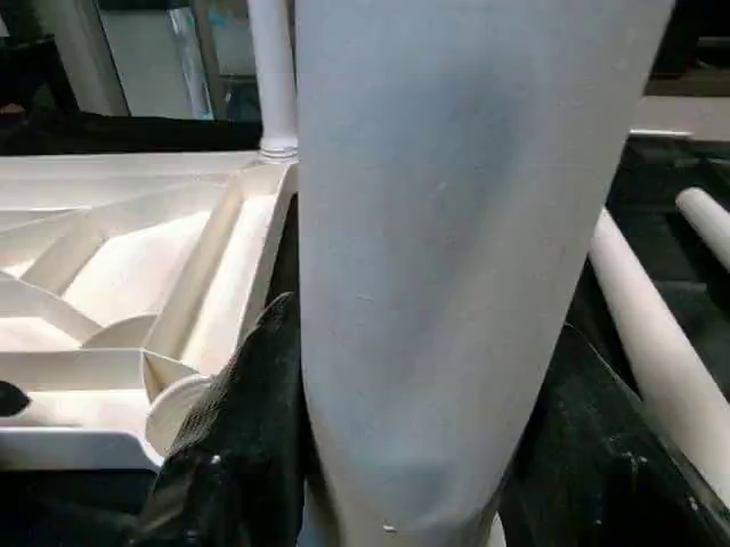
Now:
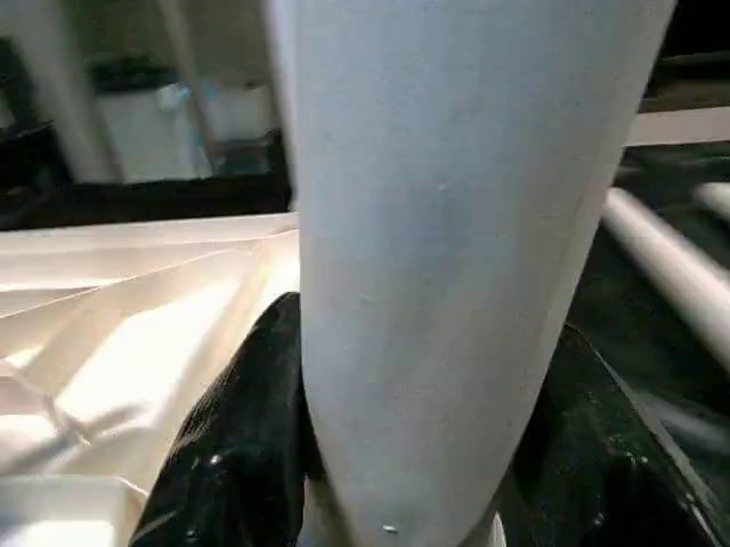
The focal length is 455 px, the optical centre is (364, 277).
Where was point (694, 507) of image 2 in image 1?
on the gripper
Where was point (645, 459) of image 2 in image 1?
on the gripper
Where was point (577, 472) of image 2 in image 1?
on the gripper
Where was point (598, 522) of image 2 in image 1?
on the gripper
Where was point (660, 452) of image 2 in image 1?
on the gripper
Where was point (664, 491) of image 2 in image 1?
on the gripper
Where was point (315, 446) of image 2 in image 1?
on the gripper
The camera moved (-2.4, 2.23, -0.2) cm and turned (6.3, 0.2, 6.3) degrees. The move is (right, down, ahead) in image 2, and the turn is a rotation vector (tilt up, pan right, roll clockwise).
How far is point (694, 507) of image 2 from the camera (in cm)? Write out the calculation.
Same point in image 1: it moves with the camera, so can't triangulate
Depth ≈ 5.0 cm
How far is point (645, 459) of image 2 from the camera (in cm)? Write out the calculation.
Same point in image 1: it moves with the camera, so can't triangulate
Depth ≈ 5.4 cm
